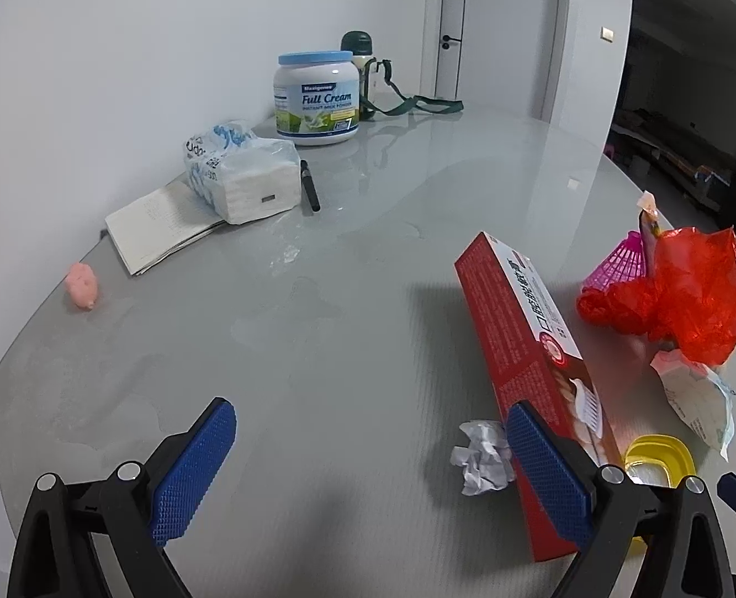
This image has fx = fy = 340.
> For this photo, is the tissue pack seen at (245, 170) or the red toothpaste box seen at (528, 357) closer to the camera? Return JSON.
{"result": "red toothpaste box"}
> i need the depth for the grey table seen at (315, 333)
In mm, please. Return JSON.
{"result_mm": 233}
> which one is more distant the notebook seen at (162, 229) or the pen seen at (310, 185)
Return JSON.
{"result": "pen"}
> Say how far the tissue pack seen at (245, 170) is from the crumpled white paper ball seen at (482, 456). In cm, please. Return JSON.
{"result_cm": 31.0}
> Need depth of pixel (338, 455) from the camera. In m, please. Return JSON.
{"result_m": 0.170}
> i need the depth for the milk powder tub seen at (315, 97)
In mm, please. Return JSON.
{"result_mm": 447}
